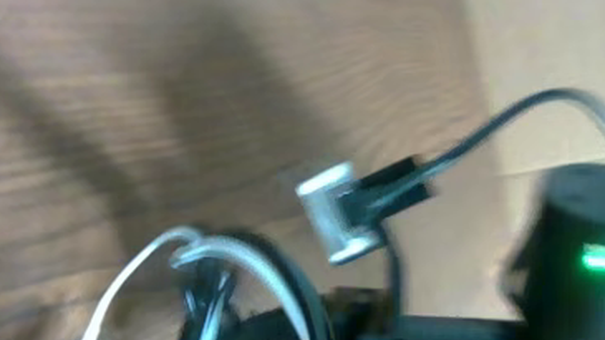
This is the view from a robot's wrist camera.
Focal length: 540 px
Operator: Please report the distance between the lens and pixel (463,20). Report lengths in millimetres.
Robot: I'd estimate 814 millimetres.
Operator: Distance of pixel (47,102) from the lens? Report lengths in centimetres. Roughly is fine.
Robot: It's 27 centimetres away.
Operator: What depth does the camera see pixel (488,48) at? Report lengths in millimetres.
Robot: 820 millimetres, roughly.
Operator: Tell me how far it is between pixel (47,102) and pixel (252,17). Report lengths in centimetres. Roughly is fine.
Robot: Roughly 18 centimetres.
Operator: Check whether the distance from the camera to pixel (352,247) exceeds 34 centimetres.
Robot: no
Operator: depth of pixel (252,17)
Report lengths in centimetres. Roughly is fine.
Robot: Depth: 41 centimetres.
